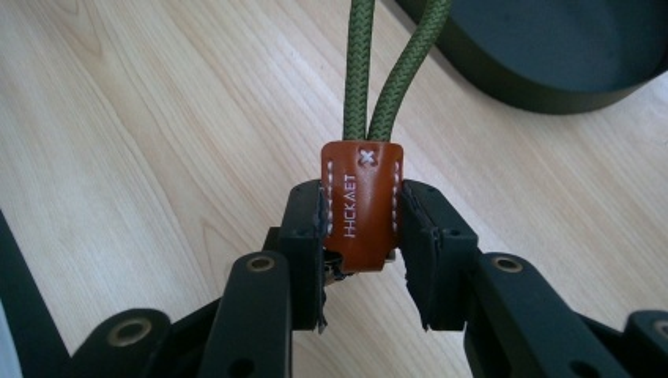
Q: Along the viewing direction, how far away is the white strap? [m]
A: I can't find the white strap in this picture.
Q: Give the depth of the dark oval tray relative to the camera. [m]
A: 0.217 m.
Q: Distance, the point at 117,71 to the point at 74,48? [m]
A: That's roughly 0.038 m.
